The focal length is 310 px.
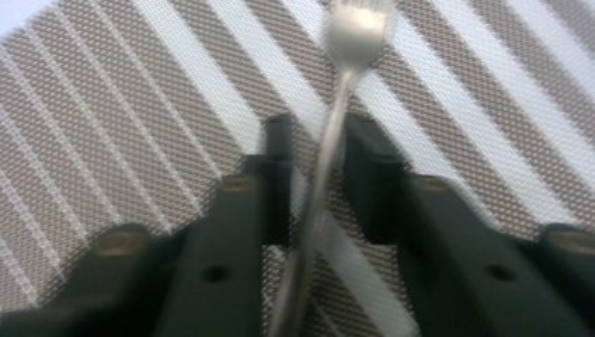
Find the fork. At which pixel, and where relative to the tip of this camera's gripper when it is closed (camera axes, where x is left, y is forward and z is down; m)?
(330, 141), offset (-0.006, -0.009, -0.004)

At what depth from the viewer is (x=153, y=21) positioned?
11.2cm

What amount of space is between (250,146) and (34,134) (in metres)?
0.077

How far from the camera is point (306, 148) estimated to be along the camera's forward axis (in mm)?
102

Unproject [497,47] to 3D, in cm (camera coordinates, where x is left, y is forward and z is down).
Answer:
(-7.4, 11.2, -4.5)

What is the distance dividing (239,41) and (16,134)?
0.282ft

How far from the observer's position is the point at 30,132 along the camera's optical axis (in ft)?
0.353

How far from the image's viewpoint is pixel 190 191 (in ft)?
0.346

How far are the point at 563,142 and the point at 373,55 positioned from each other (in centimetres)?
7.5

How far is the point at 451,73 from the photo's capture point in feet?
0.362

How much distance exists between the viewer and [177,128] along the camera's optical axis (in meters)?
0.108

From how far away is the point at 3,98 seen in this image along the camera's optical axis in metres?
0.109

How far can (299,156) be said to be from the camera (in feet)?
0.333

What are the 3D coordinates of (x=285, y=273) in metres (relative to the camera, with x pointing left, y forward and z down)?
(0.004, 0.093, 0.032)

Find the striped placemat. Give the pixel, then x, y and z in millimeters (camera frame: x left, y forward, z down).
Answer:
(126, 127), at (61, 108, -15)
